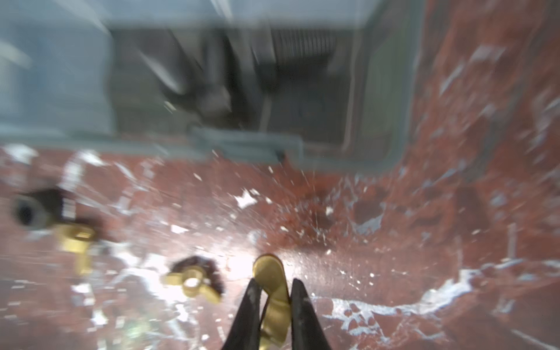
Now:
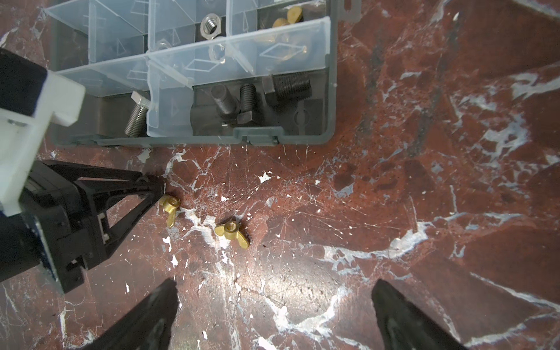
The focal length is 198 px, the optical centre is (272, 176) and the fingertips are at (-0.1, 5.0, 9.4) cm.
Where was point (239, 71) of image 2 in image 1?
[204, 11]
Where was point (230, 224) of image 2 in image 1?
[192, 272]
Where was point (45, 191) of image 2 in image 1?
out of view
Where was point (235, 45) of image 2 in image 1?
out of view
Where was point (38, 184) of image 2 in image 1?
out of view
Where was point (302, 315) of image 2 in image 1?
out of view
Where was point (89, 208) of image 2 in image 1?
out of view
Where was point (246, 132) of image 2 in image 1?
[225, 142]
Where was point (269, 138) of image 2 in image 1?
[270, 154]
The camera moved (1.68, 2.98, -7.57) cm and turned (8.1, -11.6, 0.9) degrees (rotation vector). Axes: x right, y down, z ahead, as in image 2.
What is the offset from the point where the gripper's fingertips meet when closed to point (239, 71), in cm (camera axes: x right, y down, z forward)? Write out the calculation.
Match in image 1: (204, 11)
Lens distortion: small, but non-square pixels can throw off triangulation
Estimated depth: about 18.3 cm
Right of the camera: about -3.1 cm
Down from the camera: about -9.1 cm
From the fingertips = (right, down, depth) - fingertips = (-3.1, -9.1, 18.3) - (-0.1, 5.0, 9.4) = (-3.0, -14.1, 8.9) cm
Would closing now pinch that exact spot? no
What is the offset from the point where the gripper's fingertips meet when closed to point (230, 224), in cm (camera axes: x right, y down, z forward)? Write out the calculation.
Match in image 1: (192, 272)
Lens distortion: small
With the camera's turn undone = (192, 272) rotated by (-8.1, 11.6, -0.9) degrees = (233, 303)
Shift in y = 303 - 224 = 79 px
Pixels from centre = 303 - 176 = 127 px
Depth = (focal length * move down - pixels from centre * move ahead) / shift = (198 * 2.98 - 127 * (-7.57)) / 79 = (590.04 - (-961.39)) / 79 = 1551.43 / 79 = 19.6 cm
Right of the camera: about -4.2 cm
Down from the camera: about 4.4 cm
From the fingertips = (right, down, depth) - fingertips = (-4.2, 4.4, 19.6) - (-0.1, 5.0, 9.4) = (-4.1, -0.6, 10.2) cm
Would closing now pinch that exact spot? no
